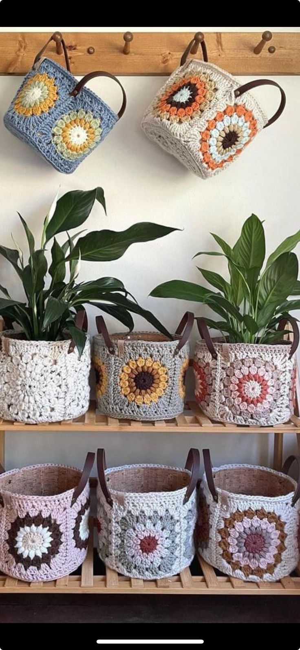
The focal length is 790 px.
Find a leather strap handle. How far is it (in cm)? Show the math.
Position in the image: (102, 475)
Endpoints: (98, 449), (111, 507)
Apparent size = √((111 − 98)² + (507 − 449)²) = 59 px
True size ≈ 12.4 cm
Distance from the camera = focal length × true size / apparent size = 790 × 12.4 / 59 = 166.0 cm
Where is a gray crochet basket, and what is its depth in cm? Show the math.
Position in the image: (141, 371)
Endpoints: (97, 391), (189, 351)
Apparent size = √((189 − 97)² + (391 − 351)²) = 100 px
True size ≈ 21.0 cm
Distance from the camera = focal length × true size / apparent size = 790 × 21.0 / 100 = 165.9 cm
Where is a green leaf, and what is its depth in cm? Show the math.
Position in the image: (116, 241)
Endpoints: (67, 258), (177, 228)
Apparent size = √((177 − 67)² + (258 − 228)²) = 114 px
True size ≈ 23.3 cm
Distance from the camera = focal length × true size / apparent size = 790 × 23.3 / 114 = 161.5 cm
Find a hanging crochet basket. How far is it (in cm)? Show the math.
Position in the image: (205, 116)
Endpoints: (142, 123), (284, 105)
Apparent size = √((284 − 142)² + (123 − 105)²) = 143 px
True size ≈ 30.0 cm
Distance from the camera = focal length × true size / apparent size = 790 × 30.0 / 143 = 165.7 cm
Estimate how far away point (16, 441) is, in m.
1.870
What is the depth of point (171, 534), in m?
1.637
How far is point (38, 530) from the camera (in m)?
1.613
